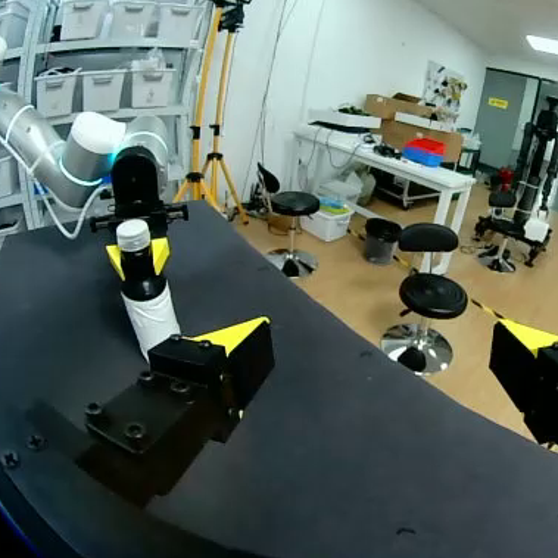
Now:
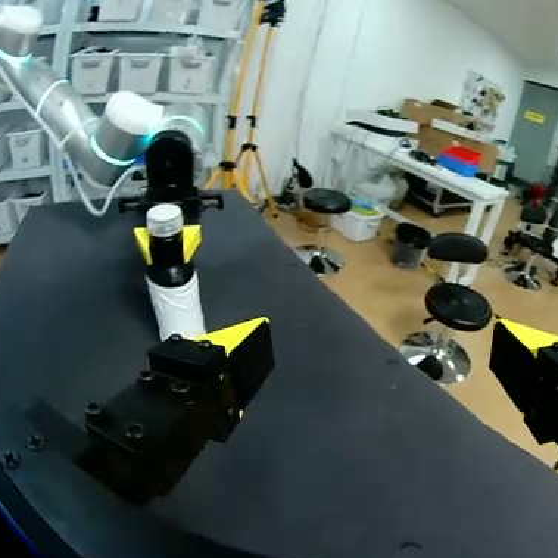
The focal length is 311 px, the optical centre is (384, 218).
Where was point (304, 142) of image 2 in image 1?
[268, 146]
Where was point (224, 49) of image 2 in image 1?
[184, 59]
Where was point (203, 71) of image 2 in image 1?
[165, 83]
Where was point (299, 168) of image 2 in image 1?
[265, 173]
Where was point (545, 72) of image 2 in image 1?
[507, 59]
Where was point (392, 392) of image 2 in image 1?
[370, 385]
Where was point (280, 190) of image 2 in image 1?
[248, 197]
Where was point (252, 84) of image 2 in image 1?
[214, 93]
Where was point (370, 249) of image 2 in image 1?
[341, 247]
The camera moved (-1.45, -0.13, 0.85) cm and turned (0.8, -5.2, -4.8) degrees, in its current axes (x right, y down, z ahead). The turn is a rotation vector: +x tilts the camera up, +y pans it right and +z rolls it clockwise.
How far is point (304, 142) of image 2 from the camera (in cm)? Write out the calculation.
In image 1: (268, 146)
Lens distortion: too large to triangulate
Estimated depth ≈ 272.9 cm
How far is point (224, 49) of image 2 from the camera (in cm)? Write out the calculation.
In image 1: (184, 59)
Lens distortion: too large to triangulate
Estimated depth ≈ 163.9 cm
